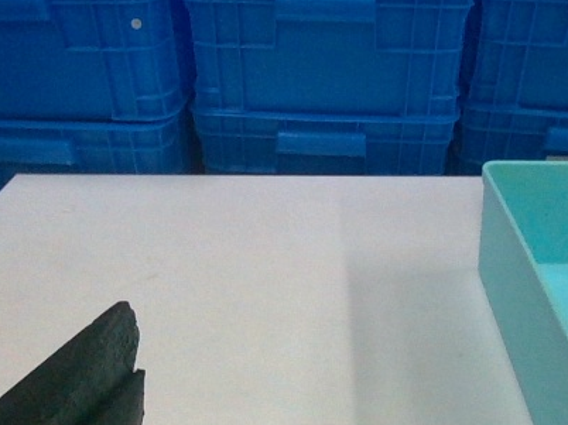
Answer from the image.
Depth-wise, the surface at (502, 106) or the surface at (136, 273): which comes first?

The surface at (136, 273)

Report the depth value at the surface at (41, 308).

About 47.5 centimeters

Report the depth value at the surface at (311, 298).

About 47.0 centimeters

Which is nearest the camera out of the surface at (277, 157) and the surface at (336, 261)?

The surface at (336, 261)

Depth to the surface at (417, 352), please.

About 41.5 centimeters

